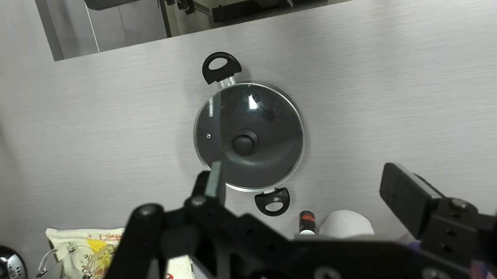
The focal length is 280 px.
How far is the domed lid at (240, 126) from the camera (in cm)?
62.6
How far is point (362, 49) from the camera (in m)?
0.627
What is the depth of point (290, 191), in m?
0.764
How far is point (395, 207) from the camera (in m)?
0.148
